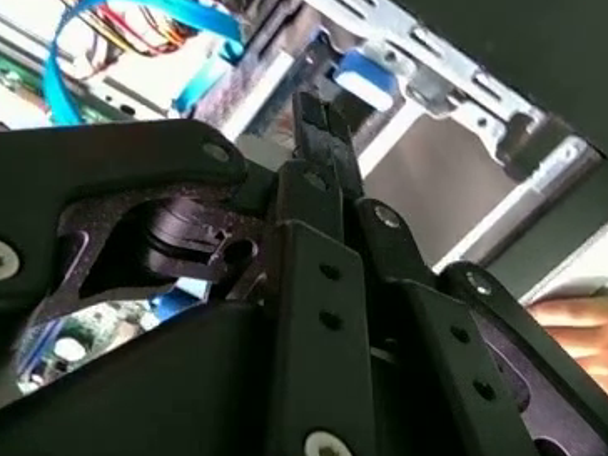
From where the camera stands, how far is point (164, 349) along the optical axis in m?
0.078

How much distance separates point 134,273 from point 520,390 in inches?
2.65

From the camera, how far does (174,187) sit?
0.105 metres

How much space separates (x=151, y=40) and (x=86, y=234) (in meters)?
0.199

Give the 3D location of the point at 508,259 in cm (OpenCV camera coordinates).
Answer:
(6.3, 0.9, 20.8)

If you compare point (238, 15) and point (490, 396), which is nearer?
point (490, 396)

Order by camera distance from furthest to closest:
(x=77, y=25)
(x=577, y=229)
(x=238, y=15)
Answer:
(x=77, y=25)
(x=238, y=15)
(x=577, y=229)

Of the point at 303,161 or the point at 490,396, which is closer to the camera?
the point at 490,396

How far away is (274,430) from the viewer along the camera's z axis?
0.217 ft

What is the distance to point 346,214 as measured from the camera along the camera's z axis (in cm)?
13.4

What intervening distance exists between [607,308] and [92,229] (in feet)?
1.385

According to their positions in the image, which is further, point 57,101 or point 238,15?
point 238,15

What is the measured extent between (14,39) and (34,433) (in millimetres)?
308

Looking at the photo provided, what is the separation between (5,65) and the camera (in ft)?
1.045

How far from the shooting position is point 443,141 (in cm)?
29.1

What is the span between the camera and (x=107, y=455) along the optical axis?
0.063m

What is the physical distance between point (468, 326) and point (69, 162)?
0.205ft

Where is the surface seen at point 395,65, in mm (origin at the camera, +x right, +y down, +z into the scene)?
(25, -45, 184)

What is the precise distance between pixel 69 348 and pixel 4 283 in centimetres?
38.5

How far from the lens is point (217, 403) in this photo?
7.5cm

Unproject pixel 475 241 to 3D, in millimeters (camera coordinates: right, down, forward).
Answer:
(53, 4, 211)

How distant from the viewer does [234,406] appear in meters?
0.076

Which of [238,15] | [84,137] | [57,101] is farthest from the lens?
[238,15]
